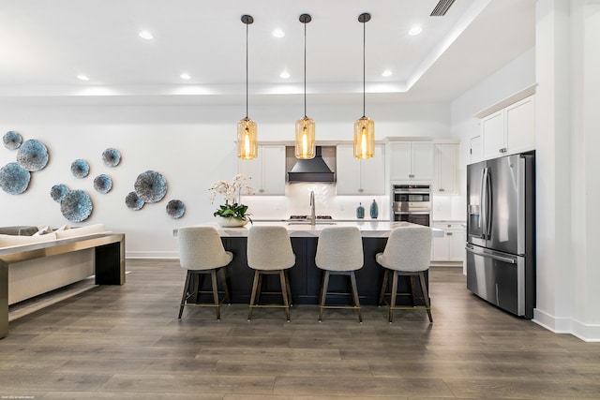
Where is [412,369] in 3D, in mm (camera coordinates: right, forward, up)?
(825, 2145, -1249)

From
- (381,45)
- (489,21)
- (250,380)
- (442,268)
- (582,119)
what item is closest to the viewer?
(250,380)

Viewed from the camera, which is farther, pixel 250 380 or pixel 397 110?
pixel 397 110

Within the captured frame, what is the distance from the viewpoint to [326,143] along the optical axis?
18.9 ft

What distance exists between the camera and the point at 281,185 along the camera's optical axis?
19.1 ft

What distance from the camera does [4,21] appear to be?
3.58 m

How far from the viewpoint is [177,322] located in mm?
2984

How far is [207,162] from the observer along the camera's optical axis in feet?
20.2

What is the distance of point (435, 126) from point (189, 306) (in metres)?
5.61

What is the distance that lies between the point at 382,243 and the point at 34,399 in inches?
125

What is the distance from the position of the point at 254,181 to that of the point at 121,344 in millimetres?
3742

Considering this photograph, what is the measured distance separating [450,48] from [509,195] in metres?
2.10

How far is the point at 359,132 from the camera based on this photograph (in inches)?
126

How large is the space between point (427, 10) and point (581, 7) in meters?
1.37

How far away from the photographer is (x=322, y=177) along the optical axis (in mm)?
5770

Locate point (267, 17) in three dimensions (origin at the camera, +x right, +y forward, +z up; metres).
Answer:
(-0.38, 3.46, 2.17)

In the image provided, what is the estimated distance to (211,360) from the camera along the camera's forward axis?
2.27m

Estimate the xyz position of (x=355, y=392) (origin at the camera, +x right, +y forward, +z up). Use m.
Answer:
(0.36, 1.89, -1.25)

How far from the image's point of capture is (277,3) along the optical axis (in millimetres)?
3217

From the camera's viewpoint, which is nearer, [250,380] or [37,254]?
[250,380]

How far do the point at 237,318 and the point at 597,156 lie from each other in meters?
3.72

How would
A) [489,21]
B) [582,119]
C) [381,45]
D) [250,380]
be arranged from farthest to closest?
[381,45] → [489,21] → [582,119] → [250,380]
